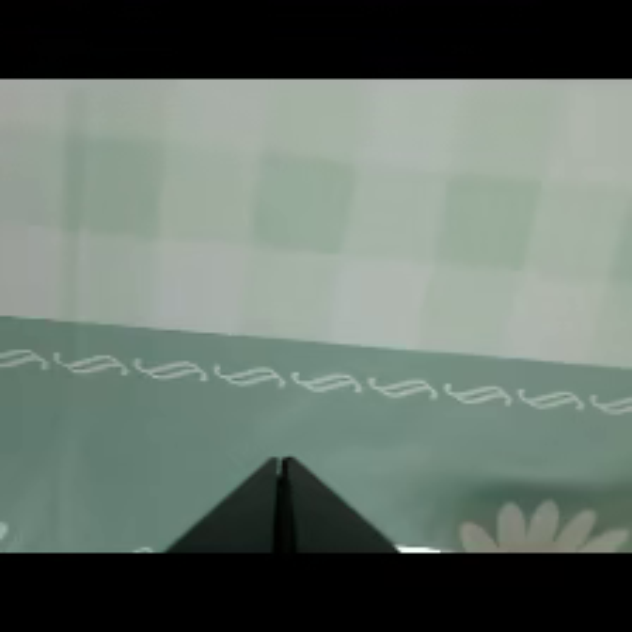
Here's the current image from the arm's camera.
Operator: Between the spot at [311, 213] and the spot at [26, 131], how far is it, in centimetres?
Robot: 12.2 centimetres
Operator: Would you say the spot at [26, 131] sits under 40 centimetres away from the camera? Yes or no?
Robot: yes
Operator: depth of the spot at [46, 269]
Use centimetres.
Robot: 28.2 centimetres
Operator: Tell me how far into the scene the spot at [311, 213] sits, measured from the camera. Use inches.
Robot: 11.1 inches
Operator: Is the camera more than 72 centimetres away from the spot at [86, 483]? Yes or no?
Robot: no
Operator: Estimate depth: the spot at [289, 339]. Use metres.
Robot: 0.298 metres
